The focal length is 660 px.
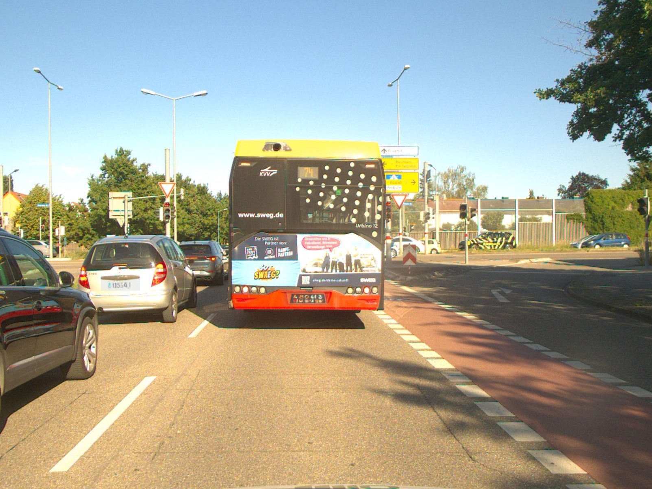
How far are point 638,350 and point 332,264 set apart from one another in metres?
4.65

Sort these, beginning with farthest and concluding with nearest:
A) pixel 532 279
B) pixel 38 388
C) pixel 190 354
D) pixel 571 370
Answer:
pixel 532 279
pixel 190 354
pixel 571 370
pixel 38 388

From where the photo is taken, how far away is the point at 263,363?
8.16 meters

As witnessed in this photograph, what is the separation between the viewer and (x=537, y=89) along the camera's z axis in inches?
624

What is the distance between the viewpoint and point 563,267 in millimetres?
30795

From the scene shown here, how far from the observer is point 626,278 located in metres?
21.8

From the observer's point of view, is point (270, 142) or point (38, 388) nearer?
point (38, 388)

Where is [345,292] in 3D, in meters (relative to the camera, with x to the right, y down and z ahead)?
(0.31, 0.74, 10.60)

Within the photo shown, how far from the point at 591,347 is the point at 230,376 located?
5.50 m

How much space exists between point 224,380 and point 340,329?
4.18 m

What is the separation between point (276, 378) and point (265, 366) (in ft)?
1.98

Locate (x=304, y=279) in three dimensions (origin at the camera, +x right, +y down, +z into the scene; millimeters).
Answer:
(-344, 535, 10483)

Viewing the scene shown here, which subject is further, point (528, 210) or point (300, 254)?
point (528, 210)

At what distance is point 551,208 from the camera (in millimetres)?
68033

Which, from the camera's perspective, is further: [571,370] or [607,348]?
[607,348]

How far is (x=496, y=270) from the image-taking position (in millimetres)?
28902

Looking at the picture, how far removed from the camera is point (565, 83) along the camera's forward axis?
51.7 feet

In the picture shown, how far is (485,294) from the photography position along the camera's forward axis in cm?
1871

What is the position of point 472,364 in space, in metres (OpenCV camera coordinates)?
(1.82, 1.42, 8.24)

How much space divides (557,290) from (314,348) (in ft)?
41.5

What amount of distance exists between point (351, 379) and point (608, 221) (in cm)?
6622

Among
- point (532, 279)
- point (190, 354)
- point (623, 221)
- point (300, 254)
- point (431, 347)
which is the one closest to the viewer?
point (190, 354)

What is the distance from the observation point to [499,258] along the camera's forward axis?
3895 centimetres
